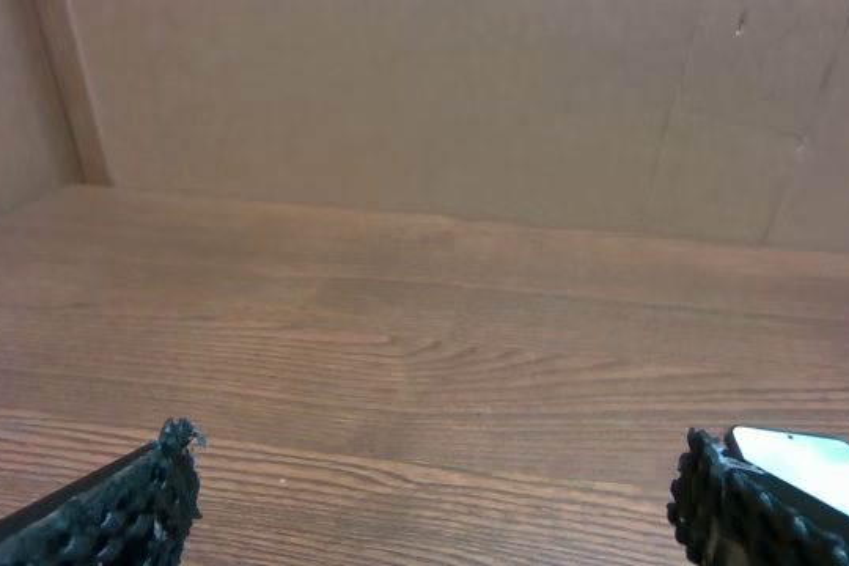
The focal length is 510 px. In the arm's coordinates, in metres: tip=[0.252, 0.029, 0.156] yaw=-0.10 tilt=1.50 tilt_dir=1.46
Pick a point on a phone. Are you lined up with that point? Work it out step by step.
Phone: pixel (816, 463)
Going straight down, the gripper lands: below the picture
Gap right in the picture ≈ 0.239 m
Gap up in the picture ≈ 0.146 m
Picture right, in the arm's axes = (cos(yaw), sin(yaw)) = (cos(-0.10), sin(-0.10)) = (0.995, -0.100)
Picture up, in the arm's axes = (-sin(yaw), cos(yaw)) = (0.100, 0.995)
Move = gap right × picture right + gap up × picture up = 0.239 × (0.995, -0.100) + 0.146 × (0.100, 0.995) = (0.252, 0.121) m
Goal = tip + move = (0.252, 0.029) + (0.252, 0.121) = (0.504, 0.150) m
Distance to move = √(0.252² + 0.121²) = 0.280 m
Lined up (within 0.02 m)? 0.280 ≥ 0.02, so no
